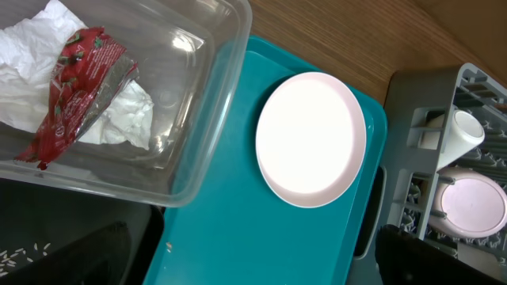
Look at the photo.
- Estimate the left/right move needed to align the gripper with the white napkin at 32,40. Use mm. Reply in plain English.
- Laterally, the white napkin at 32,40 lies away from the gripper tips by 188 millimeters to the left.
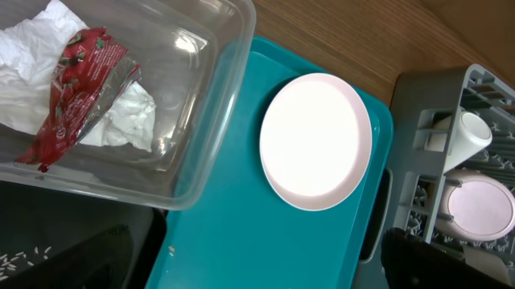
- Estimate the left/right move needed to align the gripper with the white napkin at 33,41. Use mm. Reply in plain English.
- Laterally, the white napkin at 33,41 lies away from the gripper tips by 188 millimeters to the left.
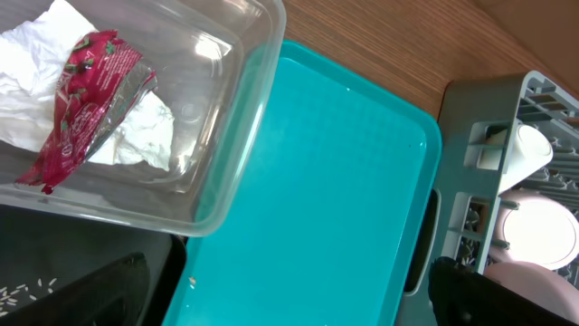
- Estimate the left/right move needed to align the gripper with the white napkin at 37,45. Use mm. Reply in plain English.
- Laterally, the white napkin at 37,45 lies away from the gripper tips by 188 millimeters to the left.
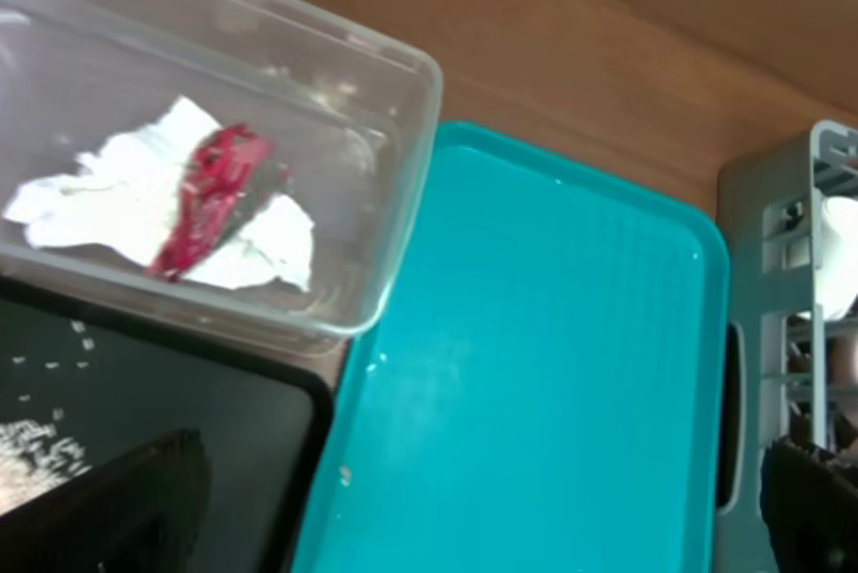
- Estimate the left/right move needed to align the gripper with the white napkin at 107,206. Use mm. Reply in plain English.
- Laterally, the white napkin at 107,206 lies away from the gripper tips by 229 millimeters to the left.
